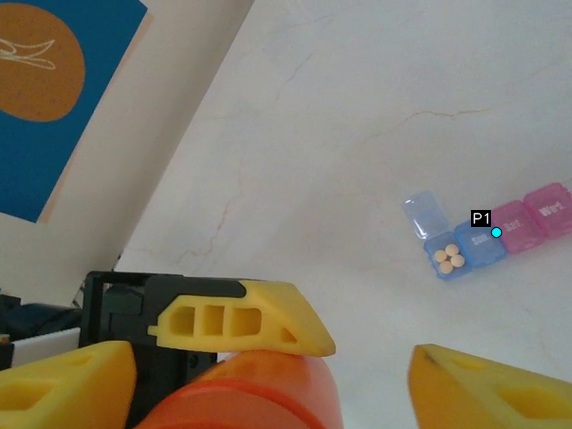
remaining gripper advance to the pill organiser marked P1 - 20.4 cm
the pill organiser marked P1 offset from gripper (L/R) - Right 18.7 cm
